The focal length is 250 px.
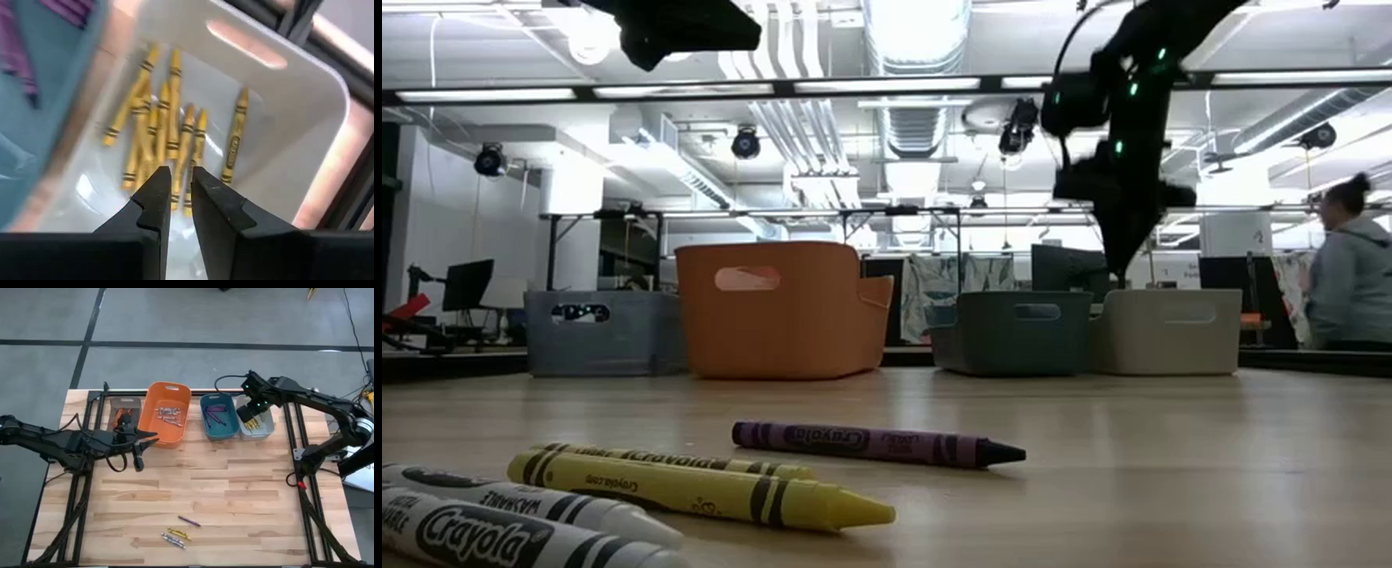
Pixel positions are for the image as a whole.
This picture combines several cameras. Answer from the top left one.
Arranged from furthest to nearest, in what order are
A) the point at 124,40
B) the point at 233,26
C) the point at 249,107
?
the point at 249,107
the point at 124,40
the point at 233,26

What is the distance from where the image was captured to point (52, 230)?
204 mm

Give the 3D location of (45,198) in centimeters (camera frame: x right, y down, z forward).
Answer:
(-12.0, 5.0, 20.2)

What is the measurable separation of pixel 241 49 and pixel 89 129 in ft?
0.43

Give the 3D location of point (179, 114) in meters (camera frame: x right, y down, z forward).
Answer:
(-0.007, -0.022, 0.217)

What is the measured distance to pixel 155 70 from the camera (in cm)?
21.0

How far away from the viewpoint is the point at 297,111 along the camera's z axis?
0.18m

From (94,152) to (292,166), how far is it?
151mm

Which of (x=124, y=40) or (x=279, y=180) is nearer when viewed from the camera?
(x=279, y=180)

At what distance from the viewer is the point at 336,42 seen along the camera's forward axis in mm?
230

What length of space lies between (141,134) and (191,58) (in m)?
0.08

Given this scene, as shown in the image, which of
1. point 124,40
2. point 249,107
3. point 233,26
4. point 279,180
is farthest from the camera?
point 249,107

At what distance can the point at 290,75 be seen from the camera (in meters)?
0.17

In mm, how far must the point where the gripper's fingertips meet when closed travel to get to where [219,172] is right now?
122

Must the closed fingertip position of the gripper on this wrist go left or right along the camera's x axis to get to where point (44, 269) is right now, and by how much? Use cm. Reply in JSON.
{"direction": "left", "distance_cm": 1.9}

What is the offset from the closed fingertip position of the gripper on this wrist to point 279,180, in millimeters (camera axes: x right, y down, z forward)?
(63, 9, 68)

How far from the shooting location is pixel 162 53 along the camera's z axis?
209mm

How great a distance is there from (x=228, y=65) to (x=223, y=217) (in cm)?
15.7

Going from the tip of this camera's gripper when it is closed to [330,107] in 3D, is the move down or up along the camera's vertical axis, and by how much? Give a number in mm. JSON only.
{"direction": "up", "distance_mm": 39}

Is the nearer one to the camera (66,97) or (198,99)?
(66,97)

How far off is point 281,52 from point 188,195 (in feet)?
0.43

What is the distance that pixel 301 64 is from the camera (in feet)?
0.53

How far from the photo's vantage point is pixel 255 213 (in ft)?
0.23

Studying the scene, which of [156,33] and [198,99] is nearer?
[156,33]

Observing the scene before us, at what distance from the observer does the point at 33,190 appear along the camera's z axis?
200 mm

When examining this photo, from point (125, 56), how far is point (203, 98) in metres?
0.07

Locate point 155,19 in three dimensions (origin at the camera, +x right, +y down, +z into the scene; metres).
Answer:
(-0.021, -0.079, 0.162)
